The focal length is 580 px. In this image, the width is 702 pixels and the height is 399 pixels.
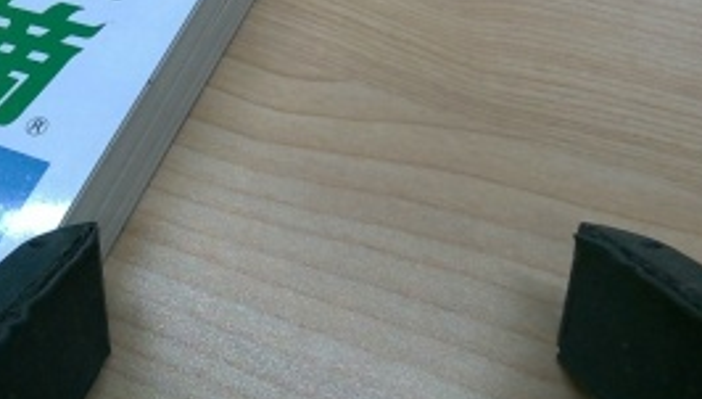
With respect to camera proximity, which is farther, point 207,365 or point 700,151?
point 700,151

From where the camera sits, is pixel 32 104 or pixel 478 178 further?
pixel 478 178

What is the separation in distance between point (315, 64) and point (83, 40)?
52 millimetres

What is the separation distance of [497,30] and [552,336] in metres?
0.076

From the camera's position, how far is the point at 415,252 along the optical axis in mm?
114

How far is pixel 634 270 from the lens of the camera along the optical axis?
0.249ft

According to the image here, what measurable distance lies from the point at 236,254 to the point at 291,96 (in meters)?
0.041

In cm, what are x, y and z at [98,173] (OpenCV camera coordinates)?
(-4.4, -0.5, 9.5)

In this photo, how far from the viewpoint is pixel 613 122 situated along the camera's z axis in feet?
0.440

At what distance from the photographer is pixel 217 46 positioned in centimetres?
13.0

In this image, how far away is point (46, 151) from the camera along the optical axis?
94 millimetres

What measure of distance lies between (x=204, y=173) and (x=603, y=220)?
3.22 inches

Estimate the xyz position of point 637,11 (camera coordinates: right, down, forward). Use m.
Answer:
(0.070, -0.046, 0.152)

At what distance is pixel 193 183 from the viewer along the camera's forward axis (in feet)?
0.384

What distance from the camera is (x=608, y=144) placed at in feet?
0.429

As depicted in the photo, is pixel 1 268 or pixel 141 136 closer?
pixel 1 268

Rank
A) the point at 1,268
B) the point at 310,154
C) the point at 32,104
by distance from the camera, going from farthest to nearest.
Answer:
the point at 310,154, the point at 32,104, the point at 1,268

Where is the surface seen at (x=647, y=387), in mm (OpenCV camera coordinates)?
(37, 23, 75)

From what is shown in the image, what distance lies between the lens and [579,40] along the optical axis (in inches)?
5.73

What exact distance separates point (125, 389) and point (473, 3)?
12.0cm

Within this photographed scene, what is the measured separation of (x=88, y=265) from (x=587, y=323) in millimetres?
71

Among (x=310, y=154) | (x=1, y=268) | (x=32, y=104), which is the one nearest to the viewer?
(x=1, y=268)

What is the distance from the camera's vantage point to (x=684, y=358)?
0.068 metres
